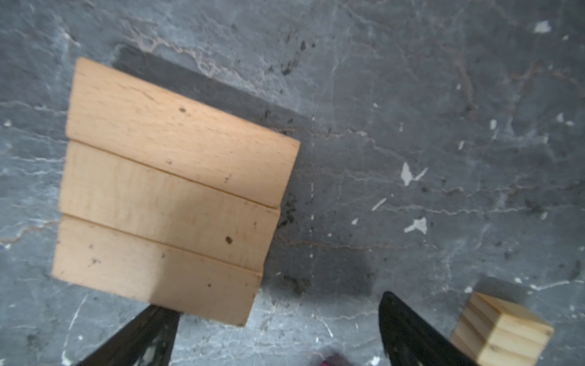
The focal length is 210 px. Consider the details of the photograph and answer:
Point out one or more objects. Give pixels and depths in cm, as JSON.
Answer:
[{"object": "small tan cube", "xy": [503, 332], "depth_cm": 9.2}]

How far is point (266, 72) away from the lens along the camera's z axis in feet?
0.264

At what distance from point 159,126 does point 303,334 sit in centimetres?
11.0

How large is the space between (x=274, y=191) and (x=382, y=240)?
60 mm

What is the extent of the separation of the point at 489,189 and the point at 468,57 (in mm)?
56

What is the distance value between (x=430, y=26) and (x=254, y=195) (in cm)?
9.4

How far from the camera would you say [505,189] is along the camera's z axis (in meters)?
0.096

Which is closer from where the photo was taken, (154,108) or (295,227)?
(154,108)

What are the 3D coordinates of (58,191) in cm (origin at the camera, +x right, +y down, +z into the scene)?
(-9.2, 0.3, 8.4)

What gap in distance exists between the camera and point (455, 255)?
0.100m

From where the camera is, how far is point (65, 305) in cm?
9.3

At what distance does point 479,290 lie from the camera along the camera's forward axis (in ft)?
0.344

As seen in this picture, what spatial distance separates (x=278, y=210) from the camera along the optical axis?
7.6cm

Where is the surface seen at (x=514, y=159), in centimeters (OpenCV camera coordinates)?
(10.7, -1.0, 9.3)

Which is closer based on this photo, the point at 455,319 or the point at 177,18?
the point at 177,18

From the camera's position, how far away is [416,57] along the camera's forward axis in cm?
8.3

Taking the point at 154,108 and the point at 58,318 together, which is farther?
the point at 58,318

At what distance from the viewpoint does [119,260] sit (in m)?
0.077
